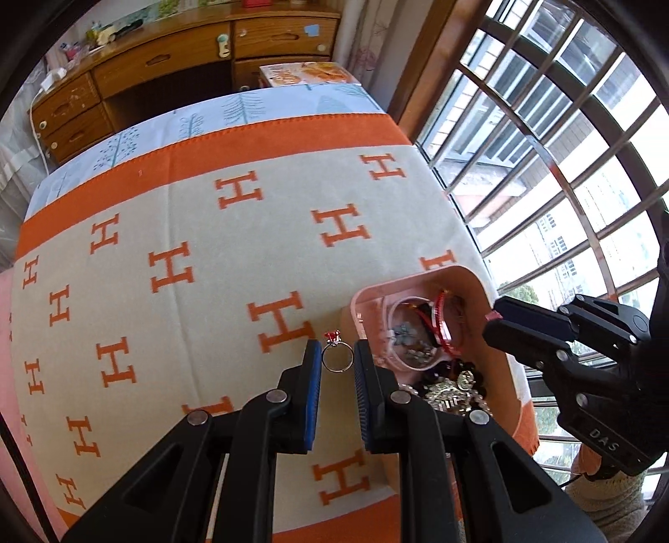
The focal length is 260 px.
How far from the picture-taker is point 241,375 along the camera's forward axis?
0.632 feet

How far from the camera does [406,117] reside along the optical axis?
0.69m

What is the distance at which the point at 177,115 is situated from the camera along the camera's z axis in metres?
0.28

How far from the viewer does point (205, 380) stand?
0.608 feet

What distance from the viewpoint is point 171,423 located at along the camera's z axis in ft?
0.54

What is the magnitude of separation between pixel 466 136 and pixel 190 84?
1235mm

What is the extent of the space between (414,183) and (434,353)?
0.677ft

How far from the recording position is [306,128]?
29.8 centimetres

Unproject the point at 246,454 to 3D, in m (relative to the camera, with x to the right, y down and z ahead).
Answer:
(-0.023, 0.045, 0.054)

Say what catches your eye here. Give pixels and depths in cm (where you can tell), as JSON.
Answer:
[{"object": "small pink round dish", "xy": [408, 334], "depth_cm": 21.2}, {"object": "red stone", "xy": [332, 337]}, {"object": "barred window", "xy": [565, 146]}, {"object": "red bracelet", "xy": [439, 318]}]

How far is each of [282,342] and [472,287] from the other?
17.8cm

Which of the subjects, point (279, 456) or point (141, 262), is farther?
point (141, 262)

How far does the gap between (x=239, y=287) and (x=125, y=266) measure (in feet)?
0.44

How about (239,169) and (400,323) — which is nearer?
(400,323)

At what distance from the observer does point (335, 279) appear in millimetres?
234

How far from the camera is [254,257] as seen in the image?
0.23m

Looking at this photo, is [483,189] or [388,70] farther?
[483,189]

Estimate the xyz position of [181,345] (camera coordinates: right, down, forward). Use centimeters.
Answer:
(-13.1, 5.4, 19.0)
